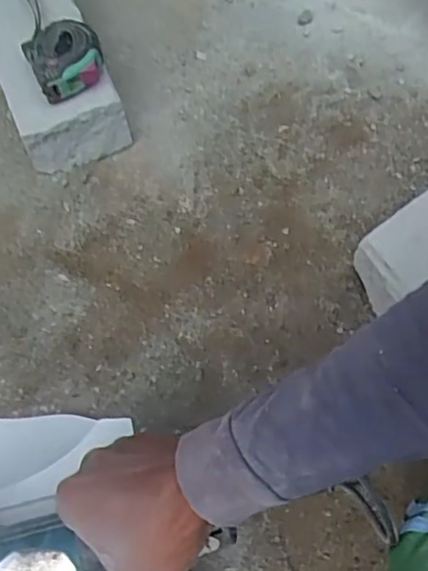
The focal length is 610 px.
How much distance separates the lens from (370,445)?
322 millimetres

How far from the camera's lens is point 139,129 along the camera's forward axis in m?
0.746

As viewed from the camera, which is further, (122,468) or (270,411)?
(122,468)

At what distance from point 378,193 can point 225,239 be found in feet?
0.600

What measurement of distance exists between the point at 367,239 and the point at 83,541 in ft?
1.214

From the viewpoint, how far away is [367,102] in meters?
0.749

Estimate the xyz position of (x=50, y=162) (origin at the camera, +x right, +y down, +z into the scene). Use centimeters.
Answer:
(-18.2, -13.6, 71.3)

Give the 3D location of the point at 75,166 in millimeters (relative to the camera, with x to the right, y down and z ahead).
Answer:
(-158, -134, 728)

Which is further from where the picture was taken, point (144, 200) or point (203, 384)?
point (144, 200)

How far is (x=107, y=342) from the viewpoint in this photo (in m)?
0.636

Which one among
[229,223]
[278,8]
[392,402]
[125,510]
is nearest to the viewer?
[392,402]

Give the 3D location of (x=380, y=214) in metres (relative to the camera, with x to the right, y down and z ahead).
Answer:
(0.187, -0.079, 0.685)

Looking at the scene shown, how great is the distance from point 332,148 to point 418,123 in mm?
110

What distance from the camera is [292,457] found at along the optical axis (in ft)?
1.084

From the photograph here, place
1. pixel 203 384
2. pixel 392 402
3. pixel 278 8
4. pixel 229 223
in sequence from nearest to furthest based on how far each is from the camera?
pixel 392 402 → pixel 203 384 → pixel 229 223 → pixel 278 8

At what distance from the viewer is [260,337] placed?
625 mm

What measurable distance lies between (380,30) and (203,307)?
44.8 centimetres

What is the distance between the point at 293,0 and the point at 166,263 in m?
0.414

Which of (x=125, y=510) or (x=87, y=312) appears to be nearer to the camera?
(x=125, y=510)

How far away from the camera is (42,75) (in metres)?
0.648

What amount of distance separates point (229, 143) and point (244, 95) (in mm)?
74

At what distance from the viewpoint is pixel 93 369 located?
2.042ft

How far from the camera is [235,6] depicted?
835 millimetres
